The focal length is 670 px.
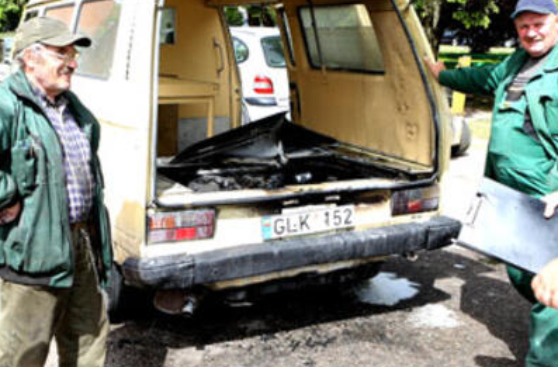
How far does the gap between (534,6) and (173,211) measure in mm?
2199

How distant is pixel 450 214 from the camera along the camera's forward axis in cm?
448

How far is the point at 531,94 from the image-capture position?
11.9ft

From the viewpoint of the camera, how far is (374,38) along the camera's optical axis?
4.94 metres

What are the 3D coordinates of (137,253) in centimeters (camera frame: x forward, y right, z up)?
(349, -73, -36)

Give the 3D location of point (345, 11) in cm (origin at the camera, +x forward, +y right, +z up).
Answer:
(510, 50, 131)

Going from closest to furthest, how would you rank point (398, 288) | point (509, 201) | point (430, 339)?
point (509, 201)
point (430, 339)
point (398, 288)

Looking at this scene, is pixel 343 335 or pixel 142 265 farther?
pixel 343 335

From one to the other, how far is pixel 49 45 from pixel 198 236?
1.31 meters

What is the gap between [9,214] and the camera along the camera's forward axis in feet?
8.89

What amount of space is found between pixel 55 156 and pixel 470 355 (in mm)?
2690

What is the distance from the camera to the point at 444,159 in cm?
444

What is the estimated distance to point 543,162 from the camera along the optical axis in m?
3.67

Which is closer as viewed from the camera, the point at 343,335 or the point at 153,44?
the point at 153,44

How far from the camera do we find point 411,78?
4663mm

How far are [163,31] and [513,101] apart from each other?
3.37 m

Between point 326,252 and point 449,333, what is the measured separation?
110 cm

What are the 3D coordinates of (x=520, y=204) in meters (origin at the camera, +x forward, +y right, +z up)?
(2.68, 0.96, -0.08)

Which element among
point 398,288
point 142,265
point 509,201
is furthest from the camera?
point 398,288

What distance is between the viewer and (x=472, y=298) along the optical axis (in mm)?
4928

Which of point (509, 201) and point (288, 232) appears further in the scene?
point (288, 232)

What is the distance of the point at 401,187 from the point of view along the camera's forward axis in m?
4.19

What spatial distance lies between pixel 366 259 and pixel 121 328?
5.34 feet
